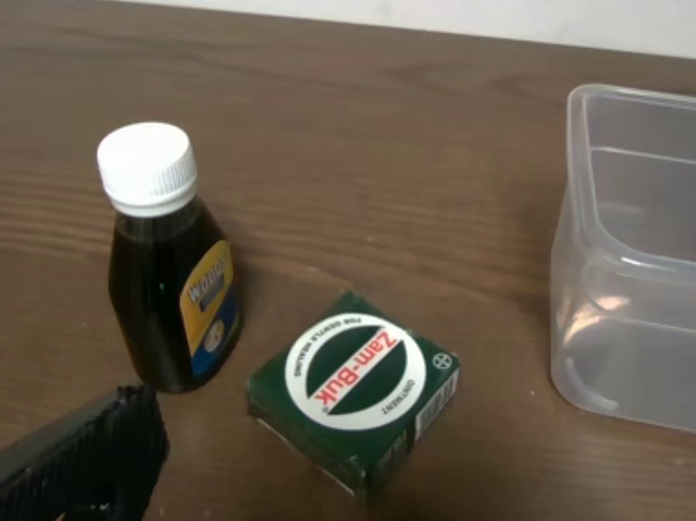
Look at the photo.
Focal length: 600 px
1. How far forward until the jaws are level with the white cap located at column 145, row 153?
Estimated 0.117 meters.
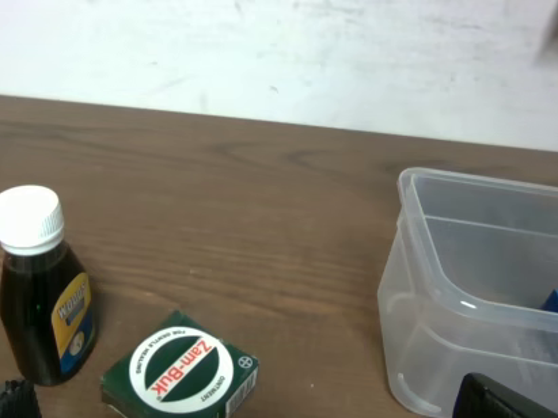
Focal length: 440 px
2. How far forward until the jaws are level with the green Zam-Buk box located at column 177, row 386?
Estimated 0.104 meters.
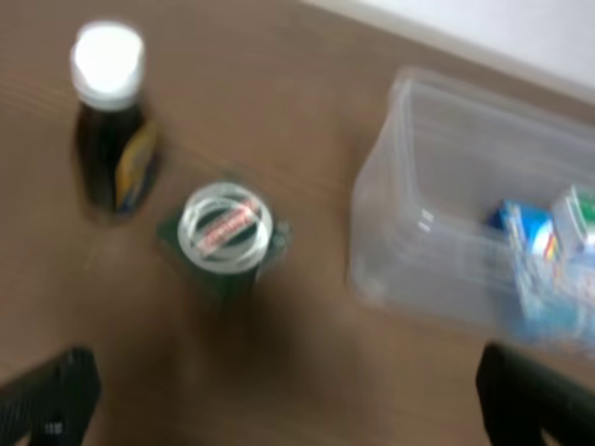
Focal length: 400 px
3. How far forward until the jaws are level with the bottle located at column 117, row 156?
Estimated 0.143 meters.
